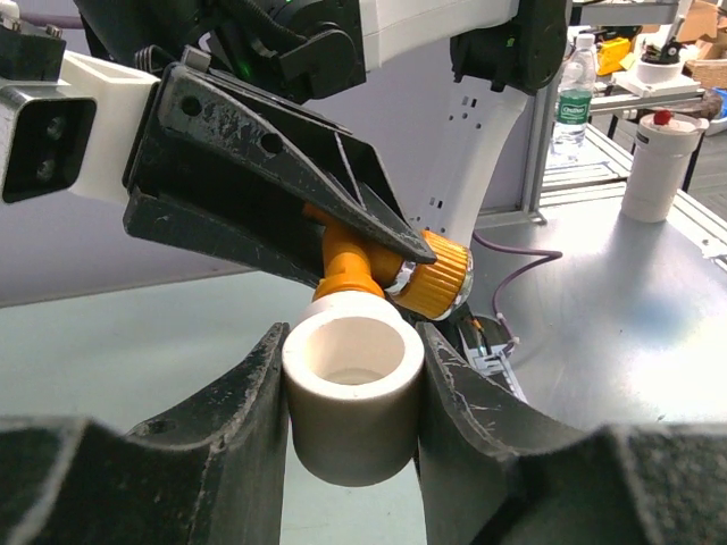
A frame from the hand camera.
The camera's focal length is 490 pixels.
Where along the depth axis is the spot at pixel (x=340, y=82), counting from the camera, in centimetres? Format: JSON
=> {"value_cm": 29.7}
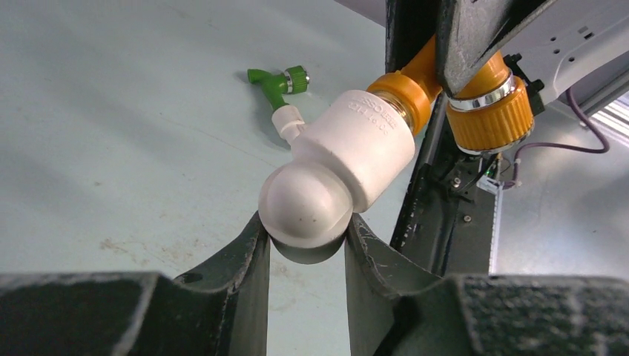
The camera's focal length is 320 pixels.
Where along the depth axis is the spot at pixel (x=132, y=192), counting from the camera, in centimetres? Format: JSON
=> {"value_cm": 34.3}
